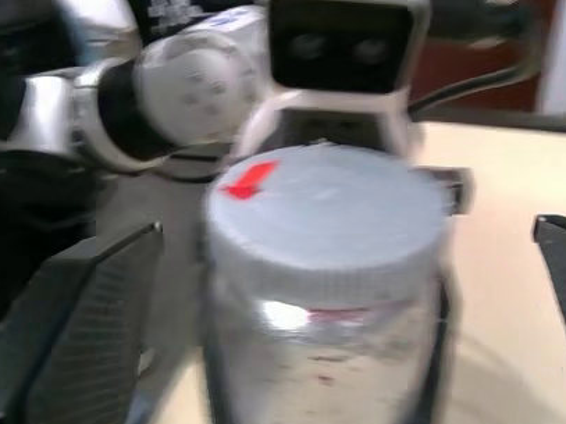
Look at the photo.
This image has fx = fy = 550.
Please report the distance between the lens and point (34, 128). Roughly is fine. -> about 308 mm
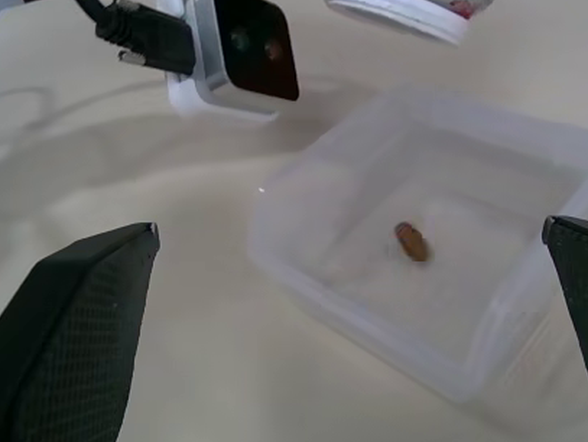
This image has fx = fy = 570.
Please report the distance between the lens and point (28, 94). Roughly is fine. -> about 446 mm
